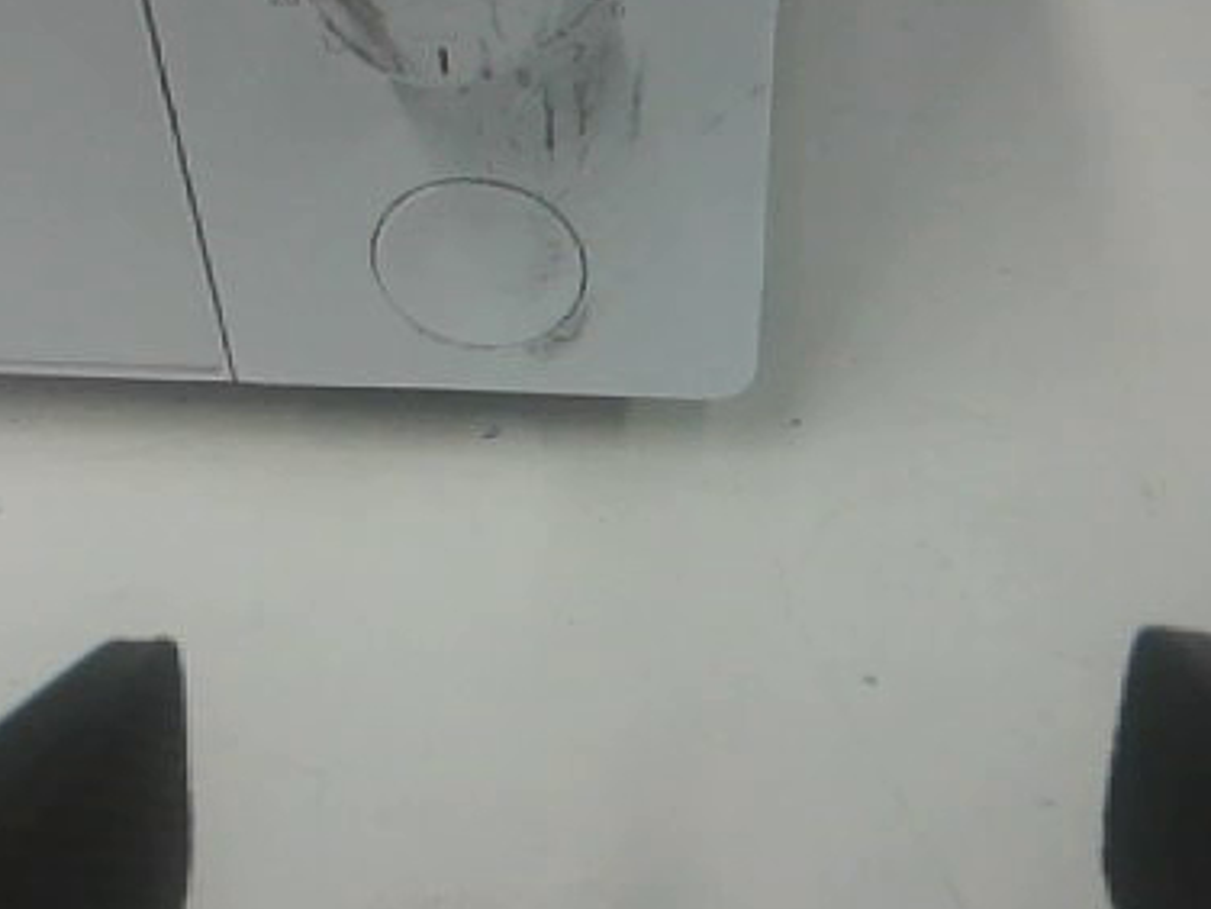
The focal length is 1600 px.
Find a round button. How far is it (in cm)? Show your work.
Position in the image: (481, 265)
Edge pixels: (375, 264), (584, 264)
Span in the image = 584 - 375 = 209 px
True span ≈ 3.5 cm
Depth = focal length × true span / span in the image = 1600 × 3.5 / 209 = 26.8 cm
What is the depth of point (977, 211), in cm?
35.5
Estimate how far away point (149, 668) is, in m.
0.11
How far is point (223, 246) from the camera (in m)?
0.27
